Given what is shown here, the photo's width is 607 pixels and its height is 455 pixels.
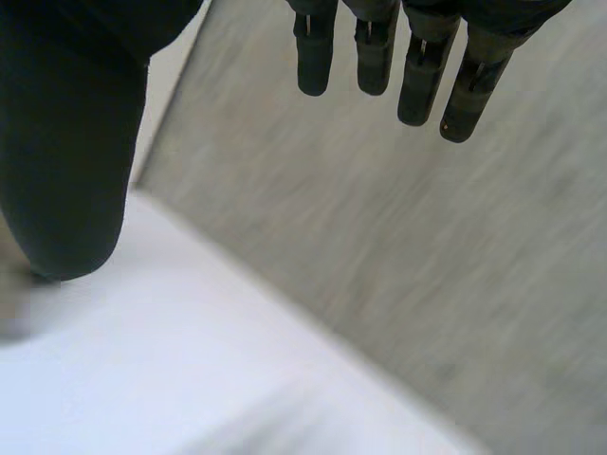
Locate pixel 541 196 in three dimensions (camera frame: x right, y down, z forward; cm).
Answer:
(34.1, -3.9, 52.5)

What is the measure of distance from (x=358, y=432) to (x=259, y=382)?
0.133 metres

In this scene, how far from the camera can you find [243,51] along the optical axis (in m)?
0.782

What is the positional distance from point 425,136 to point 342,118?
15.1cm

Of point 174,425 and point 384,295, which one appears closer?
point 174,425

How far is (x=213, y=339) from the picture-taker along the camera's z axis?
19.37 inches

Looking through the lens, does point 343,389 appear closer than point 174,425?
No

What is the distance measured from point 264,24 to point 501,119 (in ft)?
1.628

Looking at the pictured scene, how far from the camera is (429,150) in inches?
23.61

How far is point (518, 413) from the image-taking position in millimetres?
524

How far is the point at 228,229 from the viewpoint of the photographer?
2.555 ft

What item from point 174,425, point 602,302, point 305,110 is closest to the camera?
point 174,425

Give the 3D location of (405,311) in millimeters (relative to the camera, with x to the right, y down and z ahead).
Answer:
(170, 141, 604)

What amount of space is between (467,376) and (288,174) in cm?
45.3

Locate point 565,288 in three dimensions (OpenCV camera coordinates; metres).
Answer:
(0.363, 0.088, 0.506)

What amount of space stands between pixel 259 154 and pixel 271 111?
89 millimetres

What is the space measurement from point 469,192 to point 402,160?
0.382 feet

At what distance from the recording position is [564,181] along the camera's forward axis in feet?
1.683

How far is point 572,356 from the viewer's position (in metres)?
0.499

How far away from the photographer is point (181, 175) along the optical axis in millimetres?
848

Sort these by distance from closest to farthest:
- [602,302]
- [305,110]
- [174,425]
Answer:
1. [174,425]
2. [602,302]
3. [305,110]

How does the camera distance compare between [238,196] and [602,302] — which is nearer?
[602,302]

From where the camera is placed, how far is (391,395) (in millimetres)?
572
